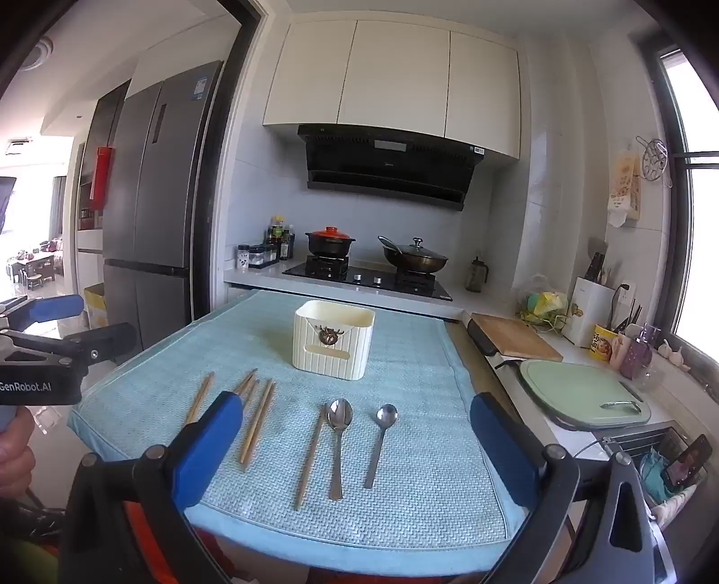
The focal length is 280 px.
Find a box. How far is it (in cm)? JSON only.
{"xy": [333, 333], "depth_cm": 55.2}
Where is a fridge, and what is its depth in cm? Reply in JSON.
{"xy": [161, 126], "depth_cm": 90.3}
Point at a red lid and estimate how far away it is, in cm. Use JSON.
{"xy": [330, 232], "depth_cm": 131.6}
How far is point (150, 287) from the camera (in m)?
1.147
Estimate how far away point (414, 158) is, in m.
1.235
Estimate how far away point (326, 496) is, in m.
0.294
